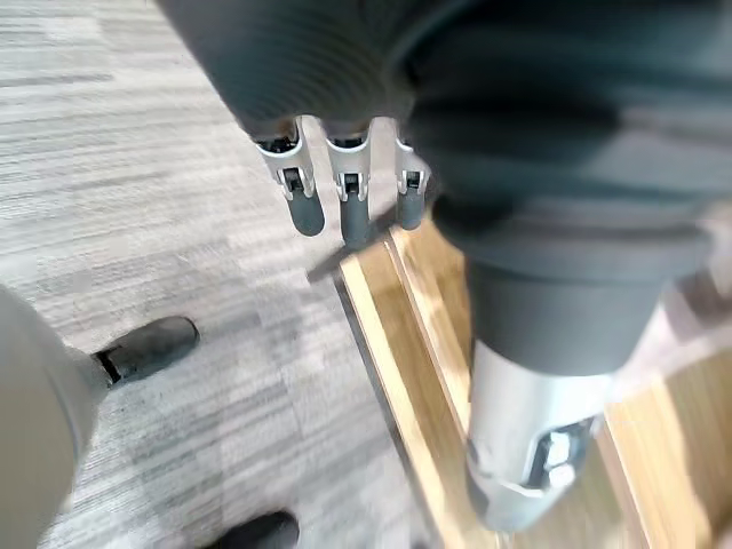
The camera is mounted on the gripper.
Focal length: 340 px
Q1. Camera-to-spot at (516, 72) range, in cm? Use a full sentence.
A1. From the look of it, the spot at (516, 72) is 4.3 centimeters from the camera.

Q2. Quick one: depth of the spot at (675, 510), in cm? Use a full sentence.
A2. In camera coordinates, the spot at (675, 510) has a depth of 20.4 centimeters.

Q3. Work out whether the spot at (105, 463) or the spot at (645, 239) is the more distant one. Use a full sentence.
A3. In this photo, of the spot at (105, 463) and the spot at (645, 239), the more distant one is the spot at (105, 463).

Q4. the depth at the spot at (237, 159), in cm? Use a full sentence.
A4. The estimated depth of the spot at (237, 159) from the camera is 56.3 centimeters.

Q5. How far does the camera sit from the spot at (422, 474), in cm? Use a full sentence.
A5. The spot at (422, 474) sits 50.0 centimeters from the camera.

Q6. Please report the distance between the lens and the spot at (173, 129). In cm, please. Use a full sentence.
A6. The estimated depth of the spot at (173, 129) from the camera is 53.1 centimeters.

